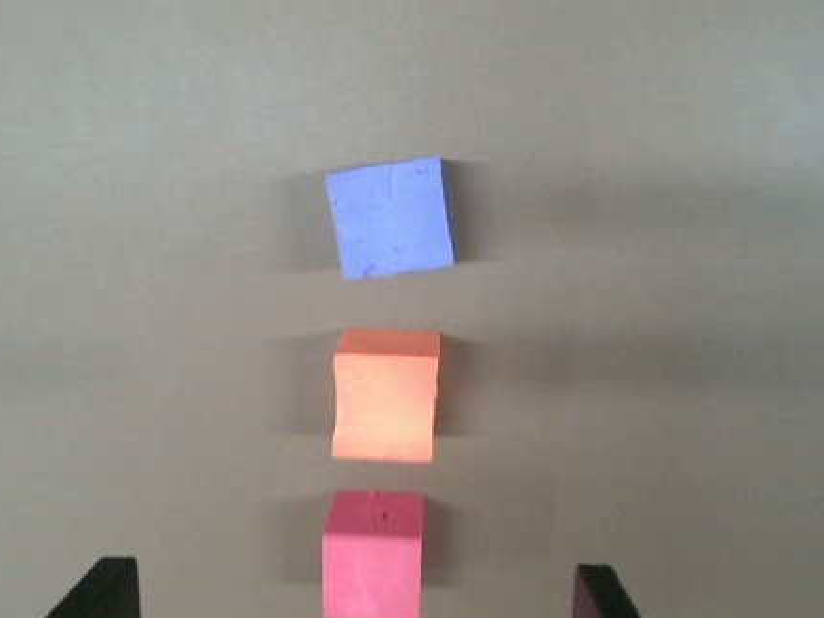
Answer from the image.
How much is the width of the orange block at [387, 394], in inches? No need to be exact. 2
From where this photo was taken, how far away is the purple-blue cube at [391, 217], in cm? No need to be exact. 40
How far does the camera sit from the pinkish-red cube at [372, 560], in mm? 446
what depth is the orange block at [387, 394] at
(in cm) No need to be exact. 42
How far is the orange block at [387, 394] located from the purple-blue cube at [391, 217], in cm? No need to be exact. 10
